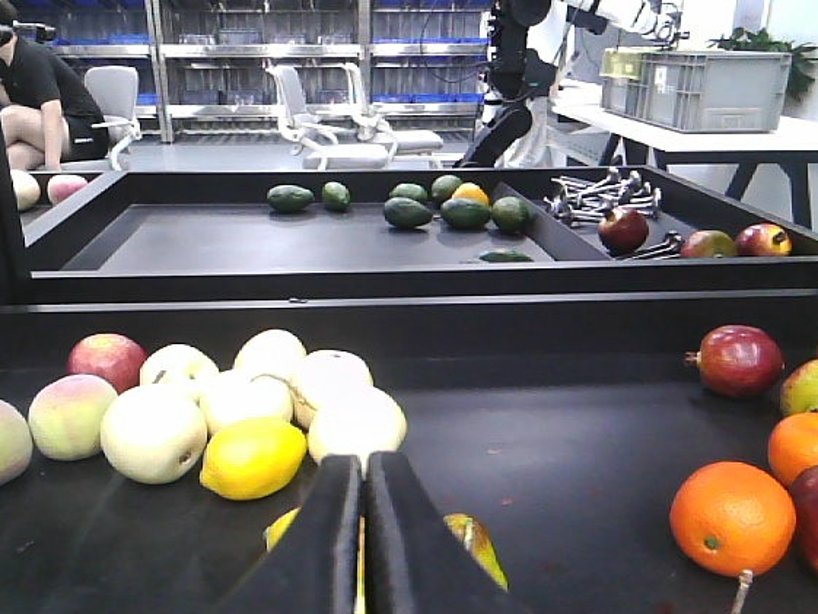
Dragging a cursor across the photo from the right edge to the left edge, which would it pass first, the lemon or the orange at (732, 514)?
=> The orange.
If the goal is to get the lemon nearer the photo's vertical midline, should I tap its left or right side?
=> Left.
